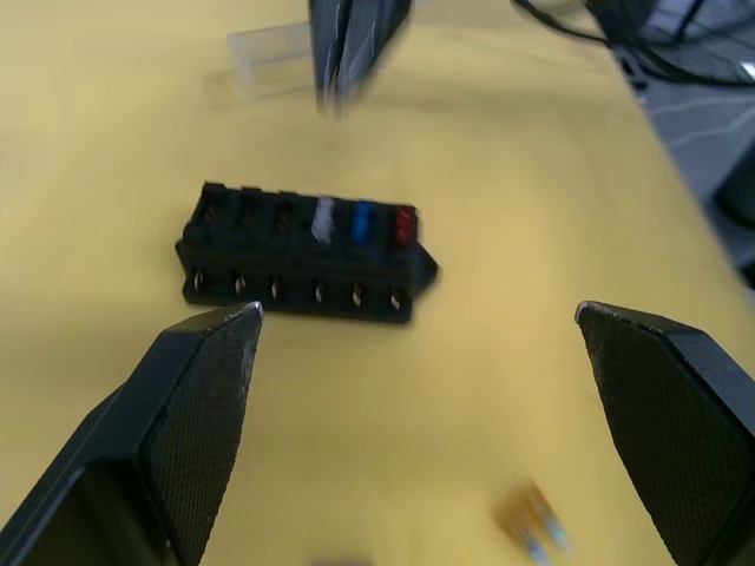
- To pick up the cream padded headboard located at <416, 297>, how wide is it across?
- No cream padded headboard in this image.
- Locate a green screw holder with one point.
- Can't see any green screw holder.
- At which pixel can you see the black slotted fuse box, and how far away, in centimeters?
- <310, 255>, 17.2 cm
